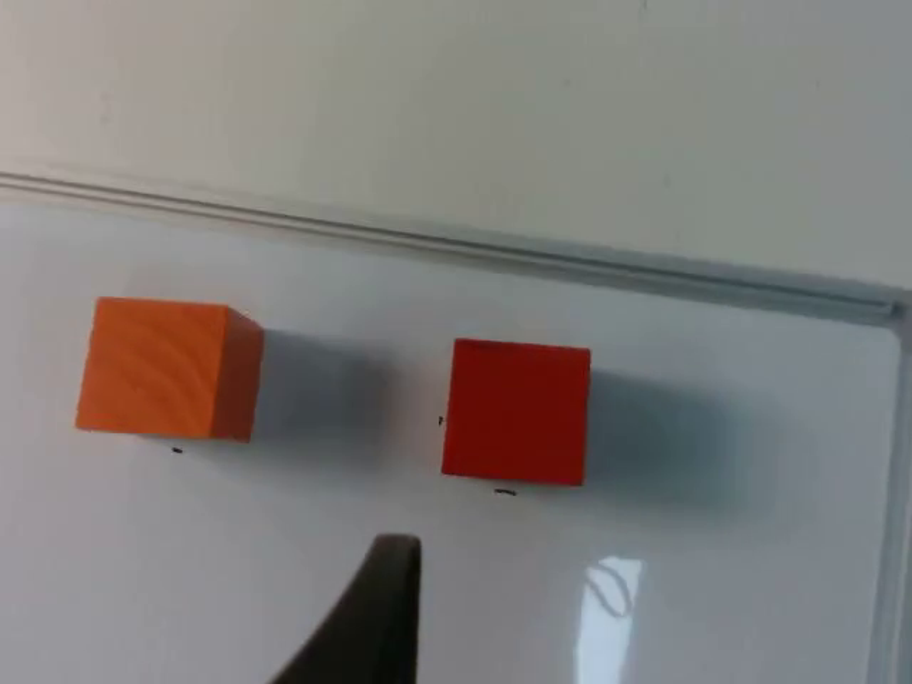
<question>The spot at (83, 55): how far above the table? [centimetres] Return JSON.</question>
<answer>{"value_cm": 0.0}</answer>
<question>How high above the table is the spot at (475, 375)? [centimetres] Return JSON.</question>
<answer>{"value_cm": 5.4}</answer>
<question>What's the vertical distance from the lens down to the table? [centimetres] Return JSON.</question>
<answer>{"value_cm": 36.5}</answer>
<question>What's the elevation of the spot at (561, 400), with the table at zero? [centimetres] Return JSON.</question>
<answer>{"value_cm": 5.4}</answer>
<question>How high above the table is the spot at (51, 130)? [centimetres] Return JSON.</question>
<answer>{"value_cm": 0.0}</answer>
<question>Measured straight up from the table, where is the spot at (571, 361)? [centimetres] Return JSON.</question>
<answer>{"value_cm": 5.4}</answer>
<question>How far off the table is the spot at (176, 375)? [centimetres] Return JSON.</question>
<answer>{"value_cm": 5.6}</answer>
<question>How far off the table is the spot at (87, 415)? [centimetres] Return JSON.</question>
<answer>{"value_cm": 5.7}</answer>
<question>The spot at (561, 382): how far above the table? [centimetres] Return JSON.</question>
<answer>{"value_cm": 5.4}</answer>
